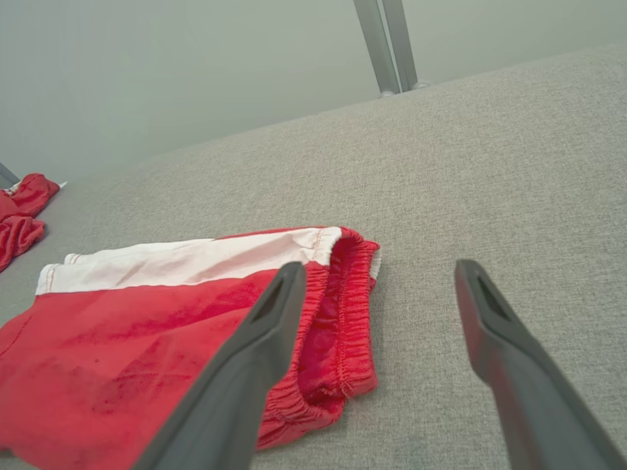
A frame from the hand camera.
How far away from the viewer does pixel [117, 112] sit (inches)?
around 33.8 in
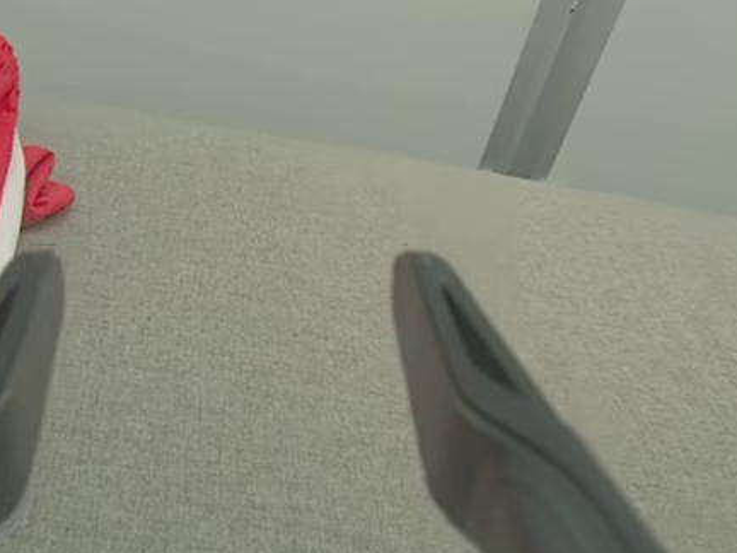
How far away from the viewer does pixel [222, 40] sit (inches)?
around 29.5 in
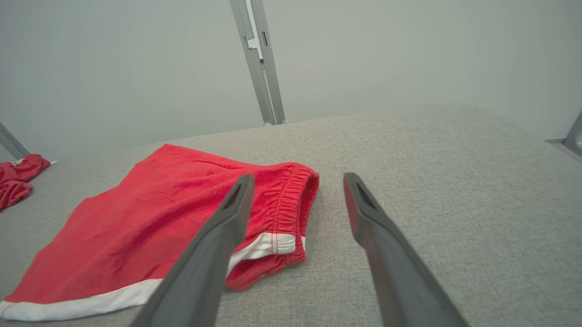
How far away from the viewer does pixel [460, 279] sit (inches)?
around 6.6 in
